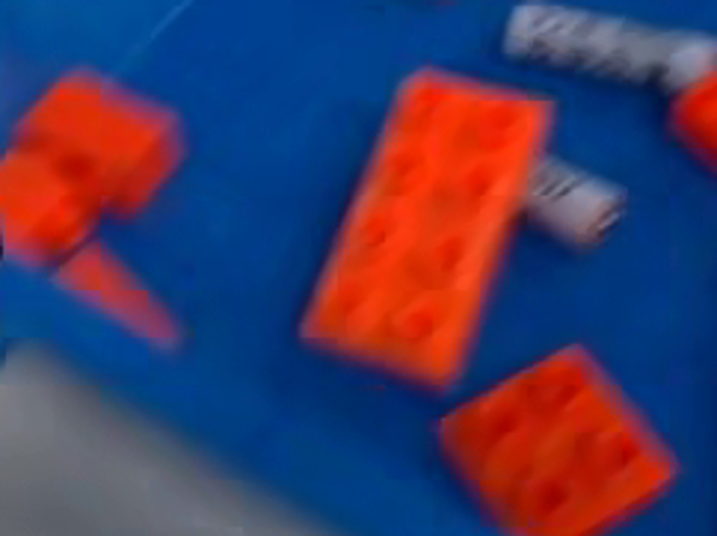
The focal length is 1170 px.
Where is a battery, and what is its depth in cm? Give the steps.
Position in the image: (570, 205)
Endpoints: (530, 187), (613, 224)
Apparent span = √((613 − 530)² + (224 − 187)²) = 91 px
Real span ≈ 1.8 cm
Distance from the camera = focal length × real span / apparent span = 1170 × 1.8 / 91 = 23.1 cm
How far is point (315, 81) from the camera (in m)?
0.268
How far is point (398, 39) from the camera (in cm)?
27.4
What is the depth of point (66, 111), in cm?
24.9
